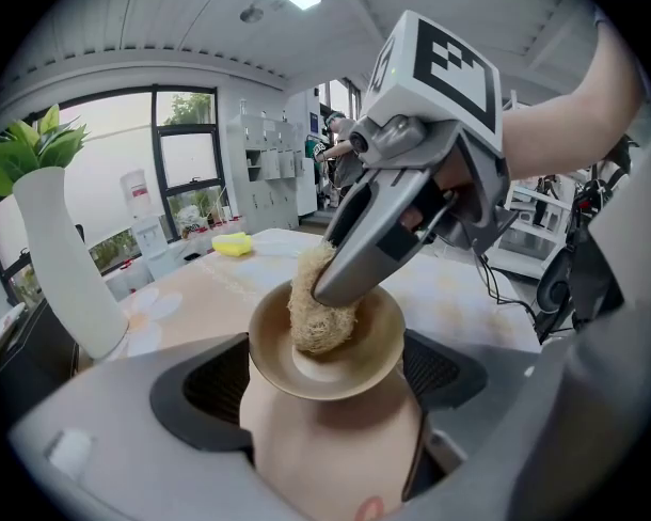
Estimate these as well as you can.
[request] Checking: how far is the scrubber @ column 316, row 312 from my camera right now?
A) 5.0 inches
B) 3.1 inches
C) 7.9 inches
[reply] A)
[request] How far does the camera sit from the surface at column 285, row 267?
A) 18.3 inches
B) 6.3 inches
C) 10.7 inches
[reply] C)
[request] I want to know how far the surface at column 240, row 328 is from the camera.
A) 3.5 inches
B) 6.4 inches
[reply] B)
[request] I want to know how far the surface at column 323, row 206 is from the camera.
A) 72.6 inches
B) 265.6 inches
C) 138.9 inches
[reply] C)
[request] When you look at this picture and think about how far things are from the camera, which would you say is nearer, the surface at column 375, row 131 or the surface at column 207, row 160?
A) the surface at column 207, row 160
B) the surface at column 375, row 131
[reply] B)
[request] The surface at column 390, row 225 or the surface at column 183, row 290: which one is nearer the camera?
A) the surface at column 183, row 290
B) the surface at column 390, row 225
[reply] B)
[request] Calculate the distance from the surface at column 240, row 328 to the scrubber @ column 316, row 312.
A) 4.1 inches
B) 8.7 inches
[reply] A)
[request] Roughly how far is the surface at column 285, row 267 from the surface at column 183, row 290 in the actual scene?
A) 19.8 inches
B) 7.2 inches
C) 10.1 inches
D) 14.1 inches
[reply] B)
